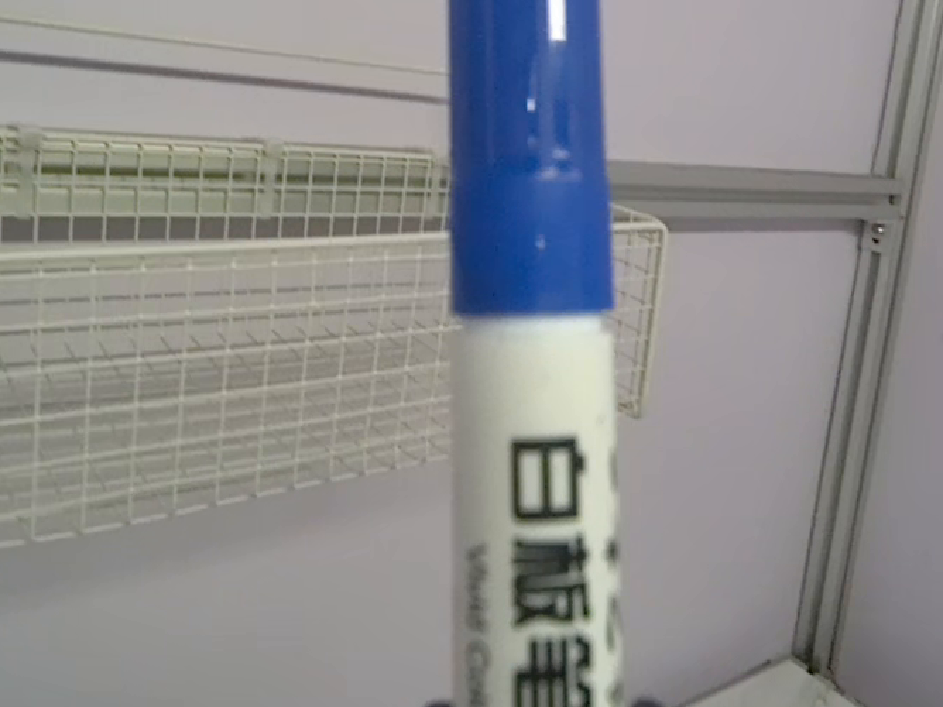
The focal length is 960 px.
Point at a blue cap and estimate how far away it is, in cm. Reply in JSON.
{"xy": [531, 178], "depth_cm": 7.3}
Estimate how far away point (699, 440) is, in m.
0.720
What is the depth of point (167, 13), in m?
0.418
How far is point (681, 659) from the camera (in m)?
0.753
